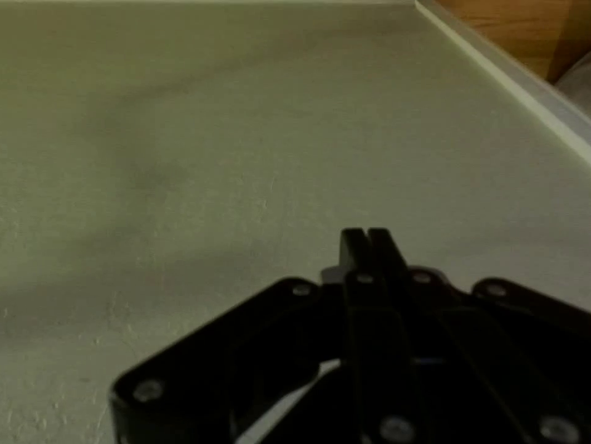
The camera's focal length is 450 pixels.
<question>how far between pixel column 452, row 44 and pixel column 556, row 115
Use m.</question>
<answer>~0.386 metres</answer>
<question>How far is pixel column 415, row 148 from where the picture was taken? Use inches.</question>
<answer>Close to 19.4 inches.</answer>
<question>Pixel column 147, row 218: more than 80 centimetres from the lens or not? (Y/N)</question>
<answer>N</answer>
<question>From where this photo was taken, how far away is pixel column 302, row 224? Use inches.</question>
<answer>Its depth is about 14.5 inches.</answer>
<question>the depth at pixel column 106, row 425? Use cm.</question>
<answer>That's 7.7 centimetres.</answer>
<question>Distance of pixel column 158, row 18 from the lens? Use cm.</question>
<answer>Roughly 97.6 centimetres from the viewpoint.</answer>
